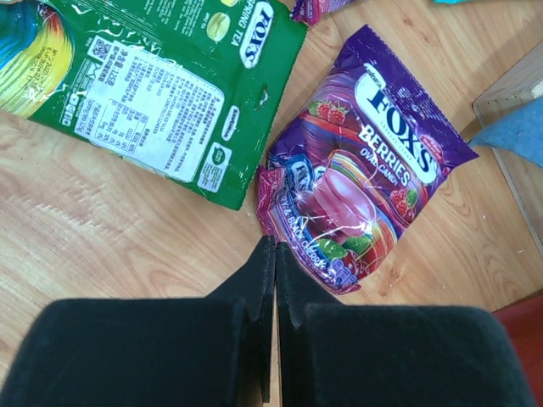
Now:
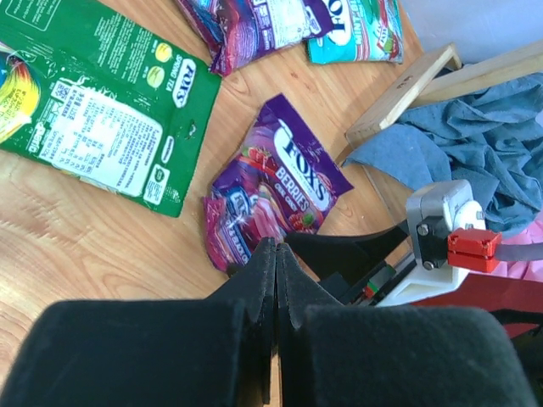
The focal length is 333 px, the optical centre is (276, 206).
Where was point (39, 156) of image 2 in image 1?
[74, 131]
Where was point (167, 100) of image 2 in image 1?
[232, 58]
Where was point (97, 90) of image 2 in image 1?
[143, 46]
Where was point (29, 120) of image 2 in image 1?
[60, 87]
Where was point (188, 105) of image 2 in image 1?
[261, 65]
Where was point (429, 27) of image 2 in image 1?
out of view
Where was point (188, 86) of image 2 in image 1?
[262, 39]
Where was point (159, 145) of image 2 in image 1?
[219, 118]
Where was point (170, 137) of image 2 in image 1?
[234, 108]
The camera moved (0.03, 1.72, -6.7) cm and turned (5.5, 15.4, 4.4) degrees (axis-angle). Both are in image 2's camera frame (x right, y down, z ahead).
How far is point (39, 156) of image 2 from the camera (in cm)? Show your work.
Same point in image 1: (74, 131)
Lens distortion: small
Without the rotation = (74, 131) rotated by (-5.5, -15.4, -4.4) degrees = (-77, 173)
Disparity in x = -77 − 39 = -116 px
Pixels from centre = -77 − 276 = -353 px
Depth = (focal length × move right − pixels from centre × move ahead) / disparity = (333 × 0.03 − (-353) × (-6.7)) / (-116) = (9.99 − 2365.1) / (-116) = -2355.11 / (-116) = 20.3 cm
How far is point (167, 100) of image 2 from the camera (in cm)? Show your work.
Same point in image 1: (232, 58)
Lens distortion: small
Without the rotation = (232, 58) rotated by (-5.5, -15.4, -4.4) degrees = (128, 92)
Disparity in x = 128 − 167 = -39 px
Pixels from centre = 128 − 276 = -148 px
Depth = (focal length × move right − pixels from centre × move ahead) / disparity = (333 × 0.03 − (-148) × (-6.7)) / (-39) = (9.99 − 991.6) / (-39) = -981.61 / (-39) = 25.2 cm
